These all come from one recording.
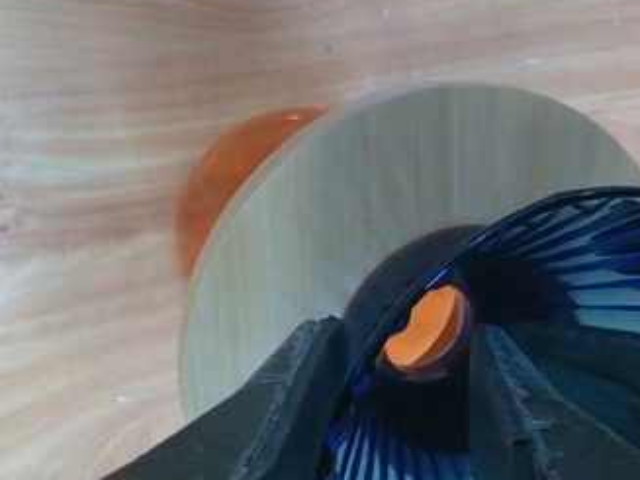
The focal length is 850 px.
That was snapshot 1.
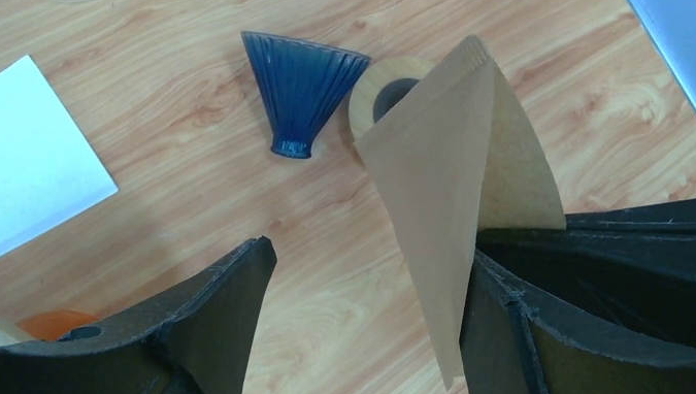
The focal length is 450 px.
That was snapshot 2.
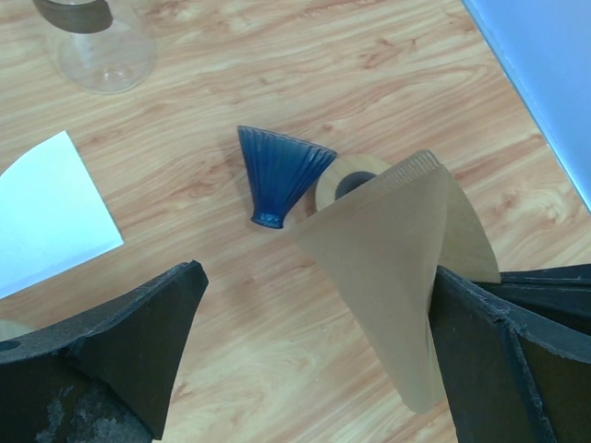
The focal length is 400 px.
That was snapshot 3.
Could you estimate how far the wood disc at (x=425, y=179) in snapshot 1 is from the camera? Approx. 172 mm.
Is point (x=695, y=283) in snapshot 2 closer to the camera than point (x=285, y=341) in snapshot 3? Yes.
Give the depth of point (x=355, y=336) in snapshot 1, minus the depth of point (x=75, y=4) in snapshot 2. -174 mm.
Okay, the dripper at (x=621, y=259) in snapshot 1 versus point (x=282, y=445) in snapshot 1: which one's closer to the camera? Point (x=282, y=445) in snapshot 1.
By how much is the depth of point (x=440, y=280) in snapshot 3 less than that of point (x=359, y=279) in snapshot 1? 44 mm.
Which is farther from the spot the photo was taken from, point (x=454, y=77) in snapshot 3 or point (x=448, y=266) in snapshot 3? Point (x=454, y=77) in snapshot 3.
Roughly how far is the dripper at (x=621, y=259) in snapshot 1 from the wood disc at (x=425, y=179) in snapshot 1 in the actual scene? Approx. 43 mm.
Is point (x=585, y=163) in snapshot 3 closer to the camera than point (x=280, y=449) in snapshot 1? No.
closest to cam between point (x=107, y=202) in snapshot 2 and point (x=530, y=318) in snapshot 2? Point (x=530, y=318) in snapshot 2.
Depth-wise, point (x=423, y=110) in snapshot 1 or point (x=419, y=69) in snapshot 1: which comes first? Point (x=423, y=110) in snapshot 1.
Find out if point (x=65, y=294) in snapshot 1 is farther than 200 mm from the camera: Yes.
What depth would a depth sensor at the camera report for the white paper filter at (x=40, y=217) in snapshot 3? Approx. 350 mm.
